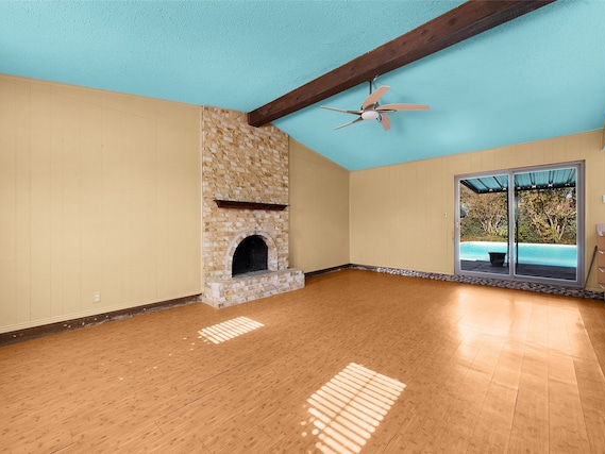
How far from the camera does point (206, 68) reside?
325 cm

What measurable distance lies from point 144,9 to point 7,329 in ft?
11.8

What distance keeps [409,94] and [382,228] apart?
3.65 meters

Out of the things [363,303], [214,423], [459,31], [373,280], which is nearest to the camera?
[214,423]

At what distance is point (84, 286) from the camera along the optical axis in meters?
3.24

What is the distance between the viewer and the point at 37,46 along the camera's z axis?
2448mm

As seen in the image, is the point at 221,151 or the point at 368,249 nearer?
the point at 221,151

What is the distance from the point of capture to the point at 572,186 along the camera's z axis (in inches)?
225

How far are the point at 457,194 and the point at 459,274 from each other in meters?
1.73

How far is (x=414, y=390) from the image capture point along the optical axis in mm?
2099

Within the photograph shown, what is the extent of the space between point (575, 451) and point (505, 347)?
1411mm

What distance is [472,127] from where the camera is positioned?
4813 millimetres

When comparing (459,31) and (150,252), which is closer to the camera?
(459,31)

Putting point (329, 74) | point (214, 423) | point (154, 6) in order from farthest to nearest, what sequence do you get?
point (329, 74)
point (154, 6)
point (214, 423)

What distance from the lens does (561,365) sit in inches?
99.8

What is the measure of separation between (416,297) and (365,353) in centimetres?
246

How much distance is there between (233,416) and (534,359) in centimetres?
277

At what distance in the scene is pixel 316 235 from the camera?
6.56 m

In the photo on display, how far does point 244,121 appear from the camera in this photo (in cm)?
489

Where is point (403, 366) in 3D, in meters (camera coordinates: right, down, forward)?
(0.90, 1.26, 2.46)

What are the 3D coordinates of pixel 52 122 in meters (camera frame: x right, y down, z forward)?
(-2.98, -1.24, 3.00)

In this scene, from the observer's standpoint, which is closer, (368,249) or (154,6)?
(154,6)

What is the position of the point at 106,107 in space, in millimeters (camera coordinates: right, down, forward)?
(-2621, -1592, 3406)
